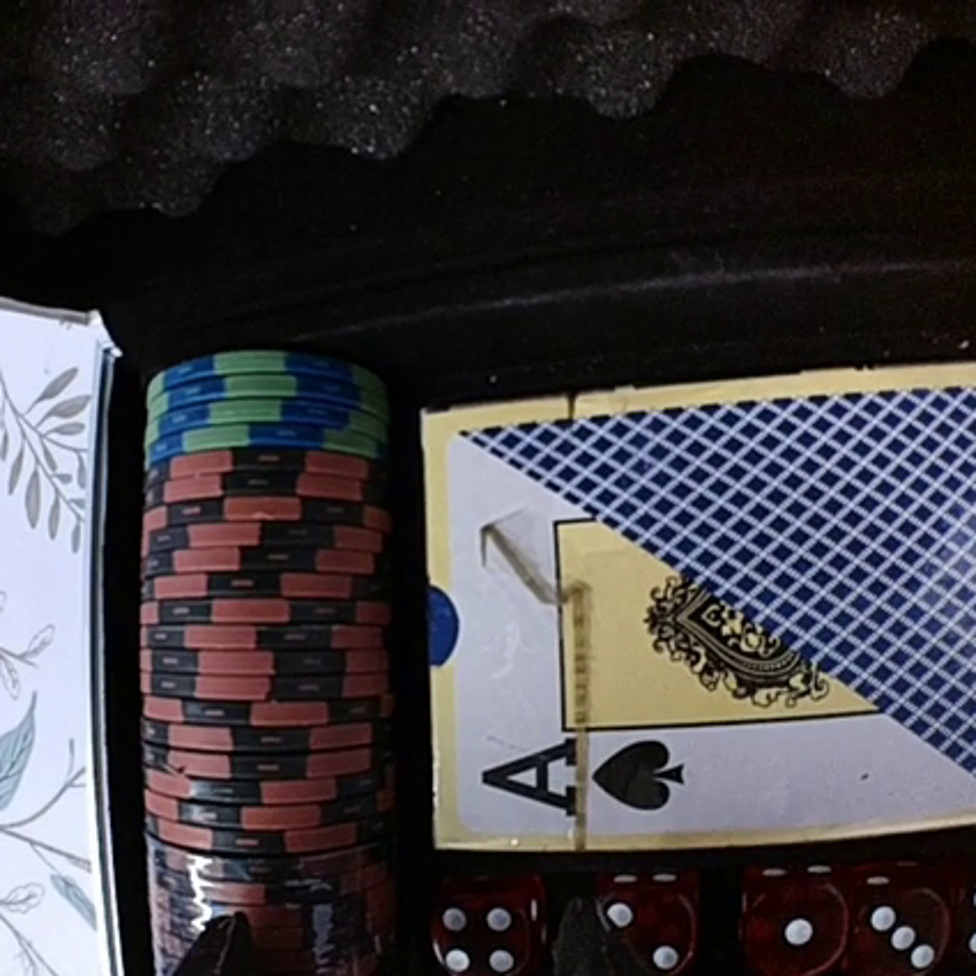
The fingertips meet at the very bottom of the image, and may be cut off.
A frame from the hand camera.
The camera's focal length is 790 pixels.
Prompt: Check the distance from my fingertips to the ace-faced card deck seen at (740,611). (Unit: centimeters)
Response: 6.2 cm

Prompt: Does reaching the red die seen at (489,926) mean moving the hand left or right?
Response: right

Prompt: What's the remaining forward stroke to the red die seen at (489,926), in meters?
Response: 0.011 m

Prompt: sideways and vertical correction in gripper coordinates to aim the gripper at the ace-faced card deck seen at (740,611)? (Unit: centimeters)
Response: 4.4 cm to the right, 3.8 cm up

